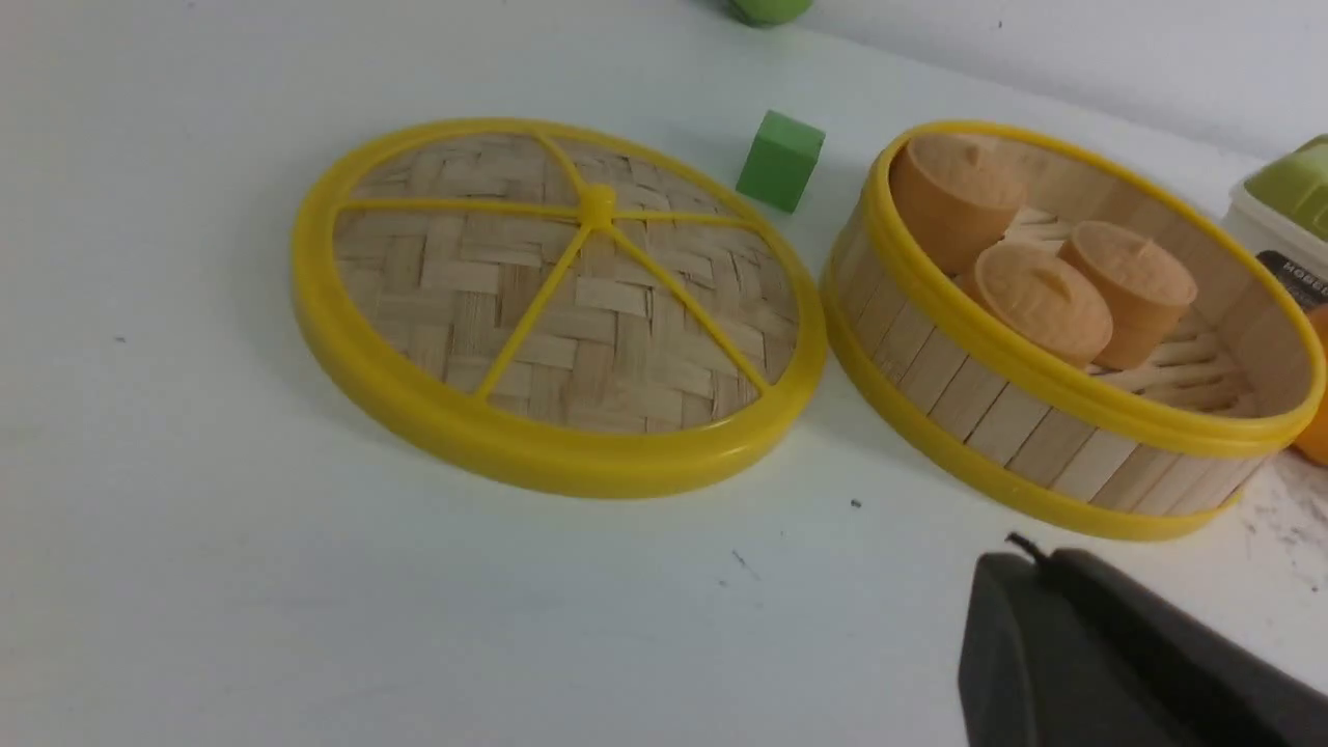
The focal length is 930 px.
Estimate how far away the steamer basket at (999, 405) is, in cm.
36.9
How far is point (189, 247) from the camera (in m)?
0.357
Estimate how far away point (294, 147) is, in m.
0.421
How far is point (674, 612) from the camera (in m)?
0.301
